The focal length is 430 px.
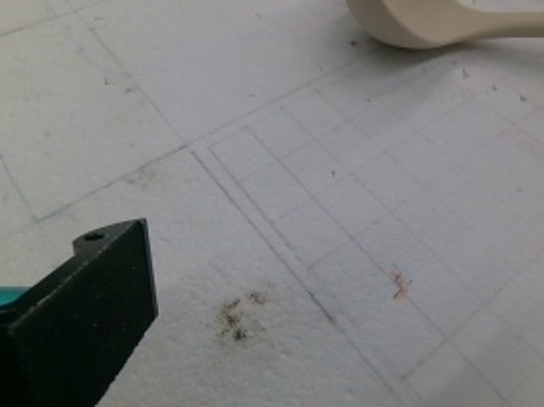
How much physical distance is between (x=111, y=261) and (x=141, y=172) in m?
0.108

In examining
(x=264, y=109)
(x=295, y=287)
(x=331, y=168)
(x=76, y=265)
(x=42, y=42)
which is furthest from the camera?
(x=42, y=42)

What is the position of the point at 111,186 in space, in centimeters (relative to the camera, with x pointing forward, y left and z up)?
(17.8, 6.3, 0.7)

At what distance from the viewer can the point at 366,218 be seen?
6.41 inches

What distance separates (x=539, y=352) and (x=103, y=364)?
129 millimetres

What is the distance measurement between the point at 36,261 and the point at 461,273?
5.98 inches

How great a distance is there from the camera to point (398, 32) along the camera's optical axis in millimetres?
192

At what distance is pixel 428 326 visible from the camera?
0.137 metres

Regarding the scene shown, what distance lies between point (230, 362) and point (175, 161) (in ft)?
0.289

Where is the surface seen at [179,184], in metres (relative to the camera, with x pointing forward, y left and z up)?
(0.178, 0.037, 0.007)

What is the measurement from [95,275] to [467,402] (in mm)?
112

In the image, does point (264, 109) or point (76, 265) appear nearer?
point (76, 265)

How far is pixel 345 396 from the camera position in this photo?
0.417ft

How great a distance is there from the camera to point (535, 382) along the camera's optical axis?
0.125 m

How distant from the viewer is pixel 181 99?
20.6cm

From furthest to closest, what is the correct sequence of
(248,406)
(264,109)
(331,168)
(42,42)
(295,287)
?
(42,42)
(264,109)
(331,168)
(295,287)
(248,406)

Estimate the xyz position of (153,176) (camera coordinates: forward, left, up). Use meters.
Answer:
(0.180, 0.048, 0.011)

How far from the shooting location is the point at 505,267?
5.80 inches

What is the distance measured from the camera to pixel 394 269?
0.150 metres

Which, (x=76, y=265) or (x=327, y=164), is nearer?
(x=76, y=265)

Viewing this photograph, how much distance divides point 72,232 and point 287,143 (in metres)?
0.091

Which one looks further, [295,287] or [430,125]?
[430,125]

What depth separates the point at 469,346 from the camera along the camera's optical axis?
0.133m
